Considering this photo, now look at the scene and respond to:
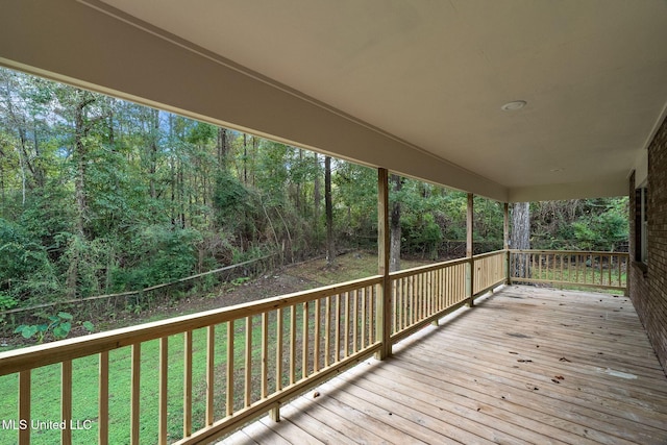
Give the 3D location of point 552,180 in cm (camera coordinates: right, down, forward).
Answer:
(474, -90, 636)

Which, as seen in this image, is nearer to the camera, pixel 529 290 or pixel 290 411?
pixel 290 411

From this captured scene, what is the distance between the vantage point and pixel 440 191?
11594mm

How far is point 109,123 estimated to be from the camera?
18.3ft

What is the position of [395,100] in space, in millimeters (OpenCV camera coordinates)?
(497, -978, 2359)

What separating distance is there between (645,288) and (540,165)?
2.15 m

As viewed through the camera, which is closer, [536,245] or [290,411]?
[290,411]

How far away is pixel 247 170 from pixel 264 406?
697 cm

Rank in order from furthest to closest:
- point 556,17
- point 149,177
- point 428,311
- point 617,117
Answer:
point 149,177, point 428,311, point 617,117, point 556,17

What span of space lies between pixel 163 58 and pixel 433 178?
3513mm

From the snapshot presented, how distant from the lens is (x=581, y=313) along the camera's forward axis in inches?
193

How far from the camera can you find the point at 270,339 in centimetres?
494

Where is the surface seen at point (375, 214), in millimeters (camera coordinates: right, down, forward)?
(1375, -272, 9586)

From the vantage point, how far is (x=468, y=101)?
7.84ft

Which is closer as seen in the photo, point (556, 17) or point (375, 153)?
point (556, 17)

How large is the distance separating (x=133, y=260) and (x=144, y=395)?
3251 mm

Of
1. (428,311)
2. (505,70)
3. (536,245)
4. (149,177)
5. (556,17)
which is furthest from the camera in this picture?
(536,245)

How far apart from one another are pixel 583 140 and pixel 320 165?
6648 mm

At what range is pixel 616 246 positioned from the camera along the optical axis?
1019 cm

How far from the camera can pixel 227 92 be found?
181 centimetres

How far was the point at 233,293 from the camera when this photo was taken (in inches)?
283

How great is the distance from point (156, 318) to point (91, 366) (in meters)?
1.87

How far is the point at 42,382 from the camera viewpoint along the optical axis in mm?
3361
